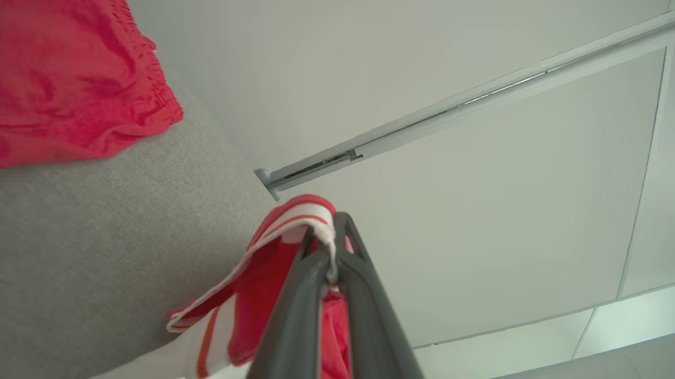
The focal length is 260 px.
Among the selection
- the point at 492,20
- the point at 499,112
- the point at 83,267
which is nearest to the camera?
the point at 83,267

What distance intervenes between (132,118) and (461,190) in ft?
2.52

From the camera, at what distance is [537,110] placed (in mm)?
627

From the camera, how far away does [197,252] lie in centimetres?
22.0

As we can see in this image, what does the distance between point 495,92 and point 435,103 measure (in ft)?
0.48

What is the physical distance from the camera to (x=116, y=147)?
180mm

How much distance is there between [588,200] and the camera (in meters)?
0.79

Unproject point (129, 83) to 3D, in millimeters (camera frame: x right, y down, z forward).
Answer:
(-154, -88, 184)

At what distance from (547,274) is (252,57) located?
4.083 ft

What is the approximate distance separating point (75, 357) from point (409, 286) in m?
1.01

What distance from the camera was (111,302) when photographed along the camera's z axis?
14.6 centimetres

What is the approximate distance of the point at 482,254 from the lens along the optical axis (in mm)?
907

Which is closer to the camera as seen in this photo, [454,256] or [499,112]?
[499,112]

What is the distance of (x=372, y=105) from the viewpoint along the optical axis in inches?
24.60

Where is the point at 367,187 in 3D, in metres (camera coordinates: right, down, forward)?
(0.087, -0.041, 0.748)

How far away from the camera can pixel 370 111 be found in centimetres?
63.4

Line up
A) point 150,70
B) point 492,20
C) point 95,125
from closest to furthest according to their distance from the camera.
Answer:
point 95,125 → point 150,70 → point 492,20

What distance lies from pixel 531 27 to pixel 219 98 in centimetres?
71.3

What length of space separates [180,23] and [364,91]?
41.0 cm

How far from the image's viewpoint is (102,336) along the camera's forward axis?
0.445 ft

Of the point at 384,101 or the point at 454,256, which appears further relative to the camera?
the point at 454,256

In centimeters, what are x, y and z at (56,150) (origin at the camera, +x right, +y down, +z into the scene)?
(-15.7, -2.9, 13.5)

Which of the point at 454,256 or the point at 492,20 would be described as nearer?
the point at 492,20
